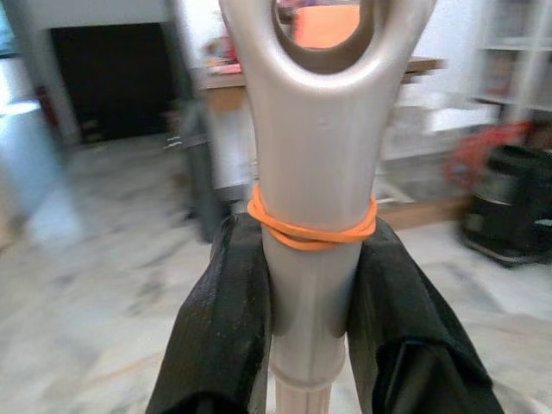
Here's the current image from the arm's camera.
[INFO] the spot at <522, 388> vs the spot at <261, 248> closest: spot at <261, 248>
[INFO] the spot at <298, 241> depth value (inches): 2.6
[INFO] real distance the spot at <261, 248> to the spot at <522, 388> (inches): 44.9
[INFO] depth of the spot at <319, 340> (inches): 3.4
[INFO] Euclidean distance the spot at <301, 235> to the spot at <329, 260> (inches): 0.4
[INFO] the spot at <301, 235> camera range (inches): 2.5
